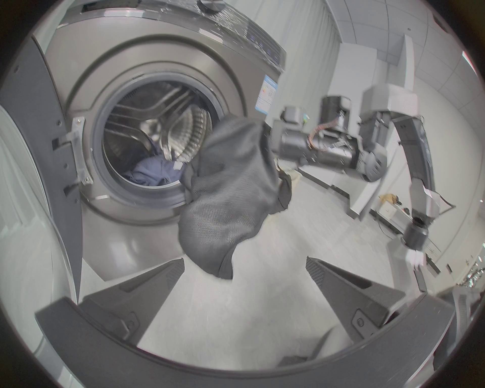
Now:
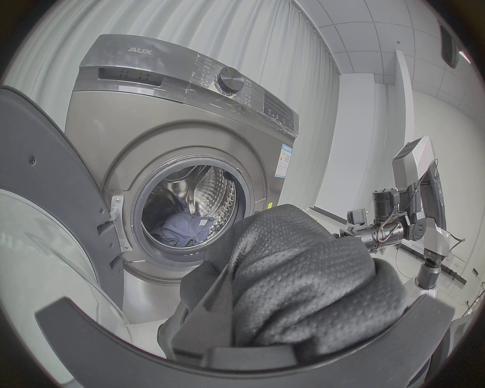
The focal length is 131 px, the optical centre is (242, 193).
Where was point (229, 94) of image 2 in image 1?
[208, 15]
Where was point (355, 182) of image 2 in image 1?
hidden
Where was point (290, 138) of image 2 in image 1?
[275, 71]
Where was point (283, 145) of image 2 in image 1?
[267, 77]
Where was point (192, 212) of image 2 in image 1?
[167, 158]
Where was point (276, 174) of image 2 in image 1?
[257, 107]
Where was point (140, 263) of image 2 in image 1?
[104, 200]
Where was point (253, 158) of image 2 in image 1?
[231, 83]
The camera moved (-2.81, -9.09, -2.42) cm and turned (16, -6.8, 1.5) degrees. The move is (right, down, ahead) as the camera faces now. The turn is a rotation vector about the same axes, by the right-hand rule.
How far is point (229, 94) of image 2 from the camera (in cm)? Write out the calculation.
In image 1: (208, 15)
Lens distortion: too large to triangulate
Depth ≈ 23.8 cm
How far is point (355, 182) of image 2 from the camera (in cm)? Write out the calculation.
In image 1: hidden, so can't triangulate
Depth ≈ 181.9 cm
